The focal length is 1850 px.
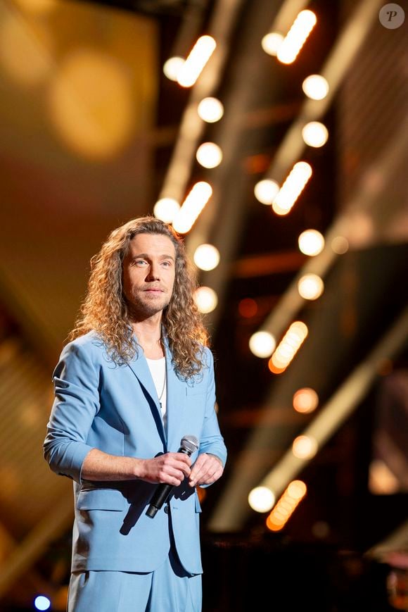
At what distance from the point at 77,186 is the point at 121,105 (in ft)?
2.22

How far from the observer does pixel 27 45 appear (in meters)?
9.95

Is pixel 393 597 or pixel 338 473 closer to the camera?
pixel 393 597

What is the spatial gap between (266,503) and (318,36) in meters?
2.61

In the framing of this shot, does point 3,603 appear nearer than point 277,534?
No

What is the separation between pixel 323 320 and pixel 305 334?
13 cm

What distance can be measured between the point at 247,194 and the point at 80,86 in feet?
3.79

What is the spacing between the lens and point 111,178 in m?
10.5

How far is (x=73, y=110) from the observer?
33.9 feet

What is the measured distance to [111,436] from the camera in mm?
3365

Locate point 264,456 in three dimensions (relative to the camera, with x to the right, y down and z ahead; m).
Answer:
(0.33, 0.84, 10.27)

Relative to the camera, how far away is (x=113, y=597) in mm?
3162

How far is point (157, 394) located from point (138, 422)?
0.14 meters

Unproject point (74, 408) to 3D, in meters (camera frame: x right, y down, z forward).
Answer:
(-0.23, 0.18, 3.30)

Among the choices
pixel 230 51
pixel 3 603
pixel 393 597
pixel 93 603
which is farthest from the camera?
pixel 230 51

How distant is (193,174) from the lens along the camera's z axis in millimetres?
10812

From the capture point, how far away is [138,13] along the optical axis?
11219 millimetres

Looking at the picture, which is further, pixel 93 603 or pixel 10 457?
pixel 10 457

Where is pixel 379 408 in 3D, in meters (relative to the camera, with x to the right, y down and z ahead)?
(0.93, 0.54, 9.77)

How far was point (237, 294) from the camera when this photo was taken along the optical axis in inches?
423

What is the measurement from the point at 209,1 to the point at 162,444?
8000 millimetres

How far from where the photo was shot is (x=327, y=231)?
10.1 m

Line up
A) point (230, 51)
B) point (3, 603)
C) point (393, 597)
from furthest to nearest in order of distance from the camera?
1. point (230, 51)
2. point (3, 603)
3. point (393, 597)
